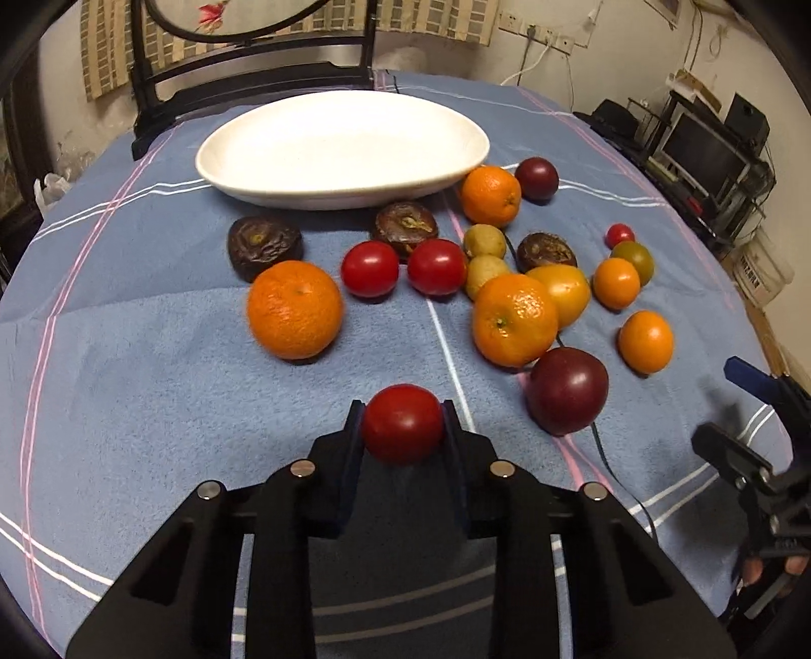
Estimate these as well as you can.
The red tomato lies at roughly 3.9 inches from the camera.
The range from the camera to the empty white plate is 9.8 inches.
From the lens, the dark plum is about 4.4 inches away.
